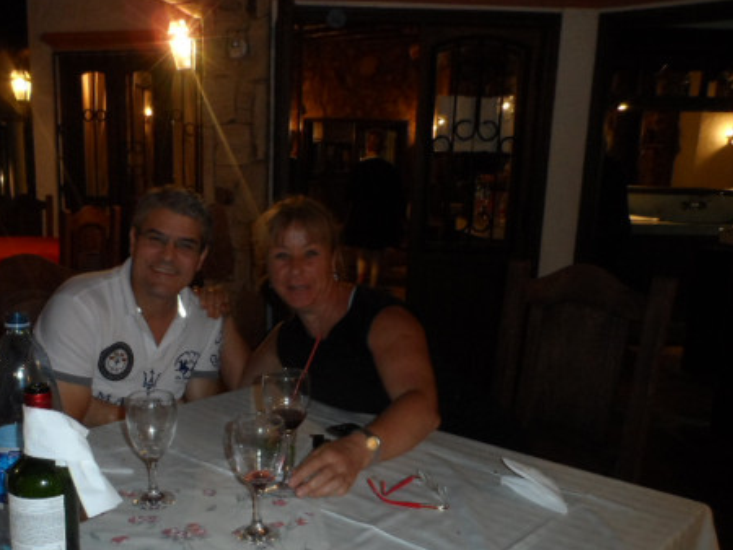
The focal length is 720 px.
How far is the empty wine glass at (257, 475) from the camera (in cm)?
110.5
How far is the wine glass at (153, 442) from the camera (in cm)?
117.9
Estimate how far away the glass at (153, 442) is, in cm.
117.9
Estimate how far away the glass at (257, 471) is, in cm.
110.5
